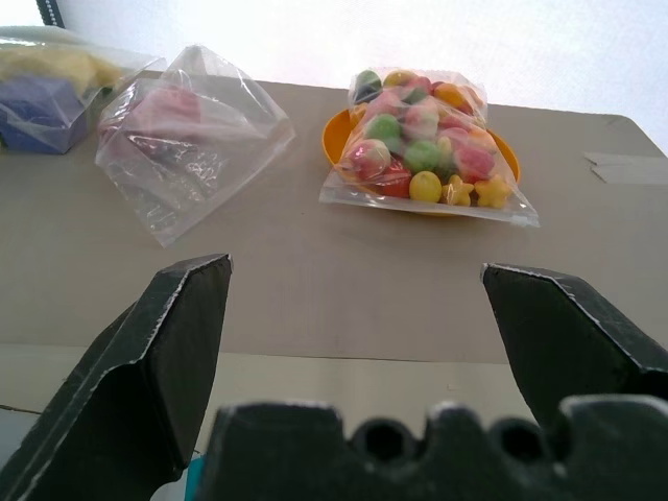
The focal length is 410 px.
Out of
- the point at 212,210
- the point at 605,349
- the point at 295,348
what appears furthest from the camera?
the point at 212,210

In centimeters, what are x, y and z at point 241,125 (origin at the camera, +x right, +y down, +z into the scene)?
(-7.9, -11.3, 37.3)

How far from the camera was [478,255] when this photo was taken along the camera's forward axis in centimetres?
33.4

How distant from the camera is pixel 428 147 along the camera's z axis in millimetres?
340

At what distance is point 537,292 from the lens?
0.08 m

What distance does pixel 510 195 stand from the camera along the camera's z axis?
33.9cm

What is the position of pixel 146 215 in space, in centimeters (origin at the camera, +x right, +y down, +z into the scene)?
(-13.5, -2.5, 30.3)

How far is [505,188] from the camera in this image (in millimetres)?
333

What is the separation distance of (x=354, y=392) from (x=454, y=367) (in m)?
0.07

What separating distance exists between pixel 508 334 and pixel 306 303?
19.5cm

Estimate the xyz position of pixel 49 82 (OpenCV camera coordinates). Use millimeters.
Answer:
(-256, -153, 373)

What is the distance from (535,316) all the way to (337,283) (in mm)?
217

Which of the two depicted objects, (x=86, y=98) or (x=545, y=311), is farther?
(x=86, y=98)

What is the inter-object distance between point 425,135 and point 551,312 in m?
0.30

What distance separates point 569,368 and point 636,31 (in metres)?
0.88

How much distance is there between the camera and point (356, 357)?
249mm

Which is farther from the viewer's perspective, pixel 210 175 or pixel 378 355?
pixel 210 175

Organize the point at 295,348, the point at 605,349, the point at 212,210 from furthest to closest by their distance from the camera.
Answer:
the point at 212,210
the point at 295,348
the point at 605,349

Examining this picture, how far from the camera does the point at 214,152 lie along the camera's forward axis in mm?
347

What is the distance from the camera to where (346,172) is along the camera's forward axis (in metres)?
0.33

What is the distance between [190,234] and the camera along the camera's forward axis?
318 mm

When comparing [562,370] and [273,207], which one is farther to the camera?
[273,207]

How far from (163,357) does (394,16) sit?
2.411 feet
